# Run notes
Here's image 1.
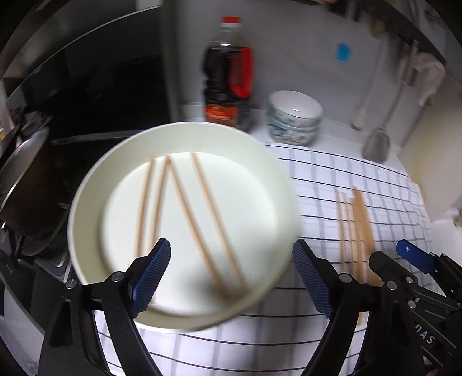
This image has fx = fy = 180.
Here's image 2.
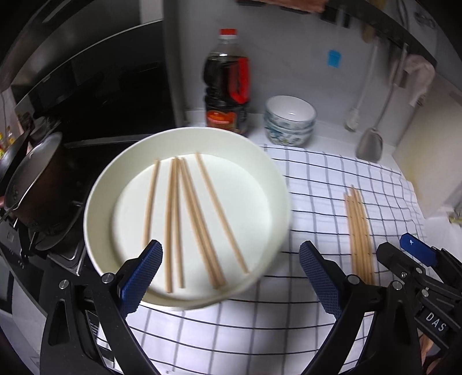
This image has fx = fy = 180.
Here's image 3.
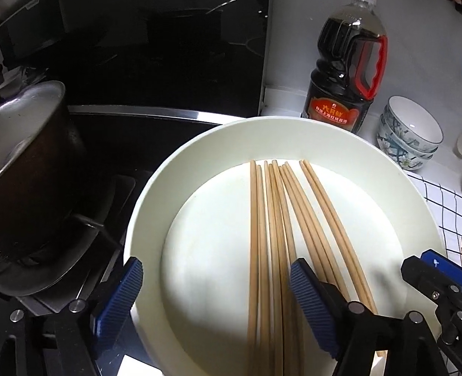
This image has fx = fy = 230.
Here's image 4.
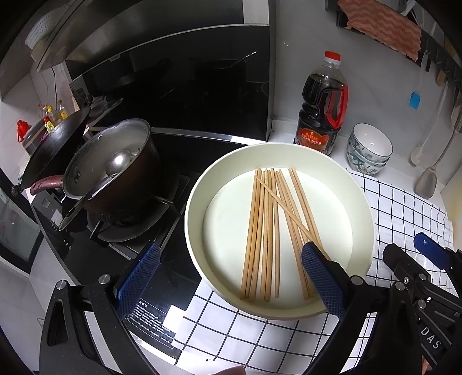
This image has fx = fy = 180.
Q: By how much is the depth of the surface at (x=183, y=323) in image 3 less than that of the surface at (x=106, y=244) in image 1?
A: 4.2 cm
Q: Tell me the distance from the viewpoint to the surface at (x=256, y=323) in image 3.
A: 16.5 cm
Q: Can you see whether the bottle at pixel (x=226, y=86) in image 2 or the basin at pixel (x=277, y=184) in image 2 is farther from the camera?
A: the bottle
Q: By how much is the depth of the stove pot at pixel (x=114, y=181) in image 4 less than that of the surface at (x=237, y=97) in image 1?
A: 11.2 cm
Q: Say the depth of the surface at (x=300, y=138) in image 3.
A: 26.1 cm
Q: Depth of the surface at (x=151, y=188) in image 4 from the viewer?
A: 27.8 cm
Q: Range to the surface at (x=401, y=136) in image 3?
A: 27.6 cm
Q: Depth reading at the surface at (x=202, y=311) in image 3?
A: 16.9 cm
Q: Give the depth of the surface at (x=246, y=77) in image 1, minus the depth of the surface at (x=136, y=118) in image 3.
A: -10.7 cm
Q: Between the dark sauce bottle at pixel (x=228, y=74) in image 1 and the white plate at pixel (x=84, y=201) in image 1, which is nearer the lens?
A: the white plate
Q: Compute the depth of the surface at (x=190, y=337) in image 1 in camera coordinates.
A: 15.8 cm
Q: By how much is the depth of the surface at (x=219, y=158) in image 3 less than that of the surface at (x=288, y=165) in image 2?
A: 10.6 cm
